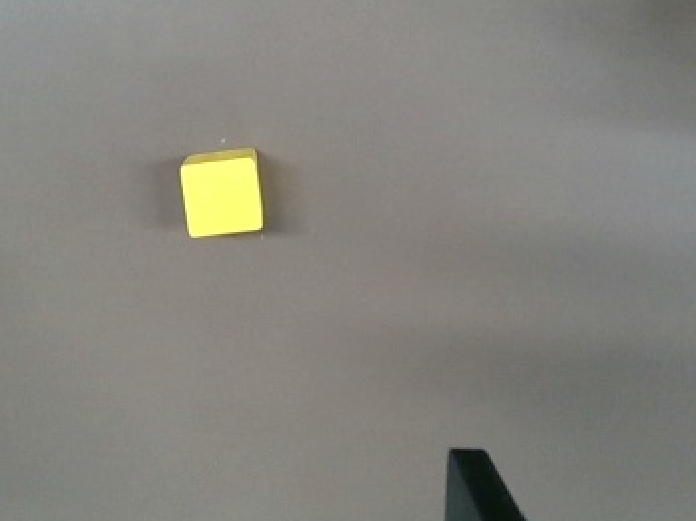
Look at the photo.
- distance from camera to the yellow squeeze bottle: Not in the image.
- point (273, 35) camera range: 20.7 inches.
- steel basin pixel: Not found.
